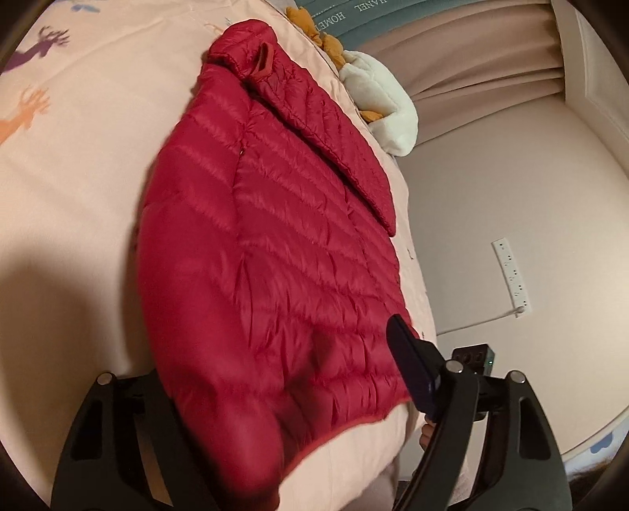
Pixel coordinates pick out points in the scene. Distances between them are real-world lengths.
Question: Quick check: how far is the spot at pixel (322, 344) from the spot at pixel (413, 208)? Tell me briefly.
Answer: About 148.8 centimetres.

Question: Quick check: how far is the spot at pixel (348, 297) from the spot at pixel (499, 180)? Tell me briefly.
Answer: About 153.1 centimetres.

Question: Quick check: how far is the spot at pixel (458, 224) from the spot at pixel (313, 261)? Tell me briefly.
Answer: About 134.2 centimetres.

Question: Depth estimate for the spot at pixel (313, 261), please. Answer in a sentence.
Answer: I'd estimate 17.2 centimetres.

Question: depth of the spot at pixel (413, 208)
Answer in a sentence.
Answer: Its depth is about 143.1 centimetres.

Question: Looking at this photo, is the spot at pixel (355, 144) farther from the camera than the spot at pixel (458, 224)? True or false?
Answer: False

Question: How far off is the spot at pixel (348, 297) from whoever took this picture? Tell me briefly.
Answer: Approximately 19.1 centimetres.

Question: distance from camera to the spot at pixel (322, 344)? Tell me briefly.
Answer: Maybe 13.6 centimetres.

